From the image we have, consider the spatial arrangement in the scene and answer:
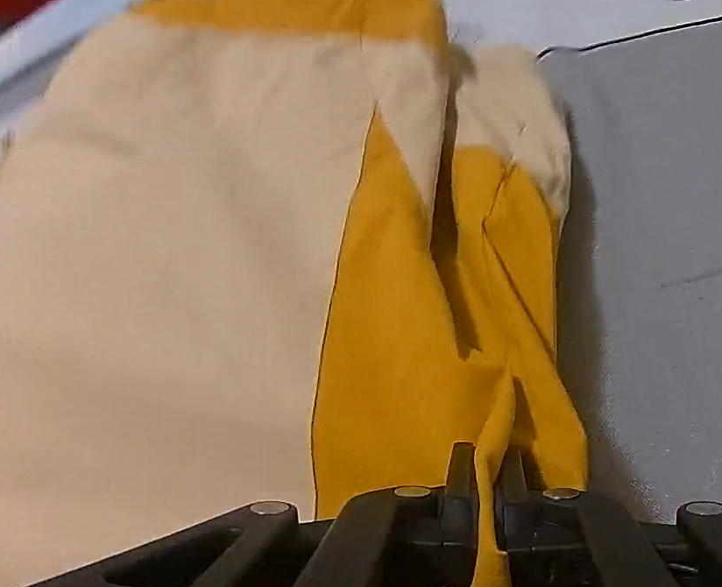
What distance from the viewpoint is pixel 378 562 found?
75 mm

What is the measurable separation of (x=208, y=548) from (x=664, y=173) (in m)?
0.299

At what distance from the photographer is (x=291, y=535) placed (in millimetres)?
87

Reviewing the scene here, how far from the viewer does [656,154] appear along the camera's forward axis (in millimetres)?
314

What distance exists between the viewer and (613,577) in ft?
0.219

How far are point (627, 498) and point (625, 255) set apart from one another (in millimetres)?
117

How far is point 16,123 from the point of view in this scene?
0.743 metres

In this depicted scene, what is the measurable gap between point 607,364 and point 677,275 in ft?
0.181

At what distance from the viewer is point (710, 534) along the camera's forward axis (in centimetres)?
7.4

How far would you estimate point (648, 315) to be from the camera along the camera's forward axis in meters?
0.262

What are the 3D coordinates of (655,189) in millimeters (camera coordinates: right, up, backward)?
(145, 53, -300)

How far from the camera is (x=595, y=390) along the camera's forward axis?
0.830 feet

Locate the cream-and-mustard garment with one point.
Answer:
(162, 265)

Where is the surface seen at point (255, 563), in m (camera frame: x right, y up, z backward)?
(-0.014, -0.034, -0.078)

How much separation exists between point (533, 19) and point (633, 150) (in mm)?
162
